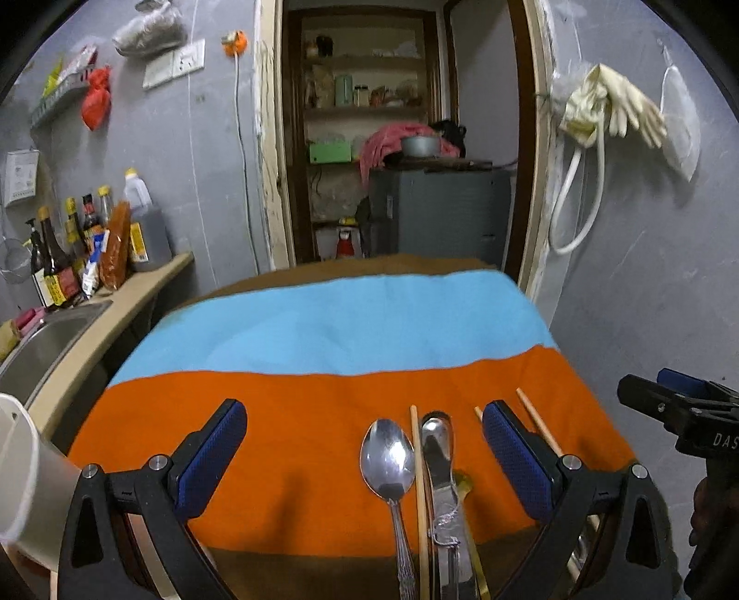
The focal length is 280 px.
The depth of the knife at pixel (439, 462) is 169 millimetres.
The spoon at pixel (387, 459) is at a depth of 166 millimetres.
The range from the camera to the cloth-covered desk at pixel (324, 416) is 208 millimetres.
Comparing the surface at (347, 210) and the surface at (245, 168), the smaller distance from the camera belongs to the surface at (245, 168).
